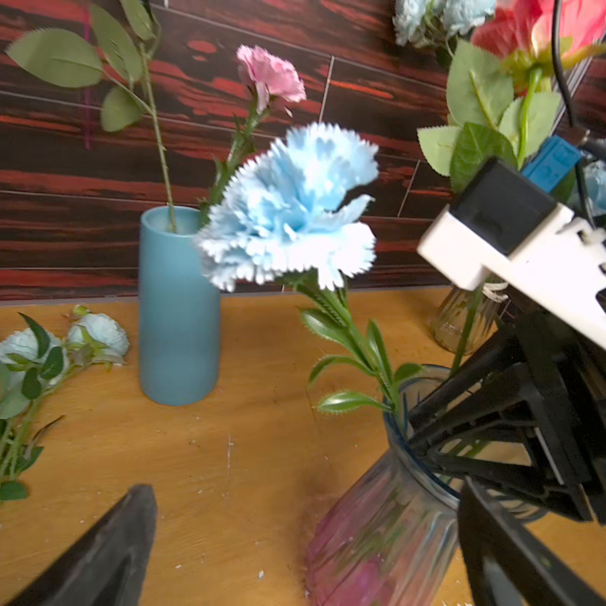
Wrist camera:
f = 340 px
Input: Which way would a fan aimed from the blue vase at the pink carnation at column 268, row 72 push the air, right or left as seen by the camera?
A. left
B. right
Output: B. right
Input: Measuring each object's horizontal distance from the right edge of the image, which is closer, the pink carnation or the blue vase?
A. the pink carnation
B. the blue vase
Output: A. the pink carnation
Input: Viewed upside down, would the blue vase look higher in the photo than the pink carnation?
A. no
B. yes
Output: B. yes
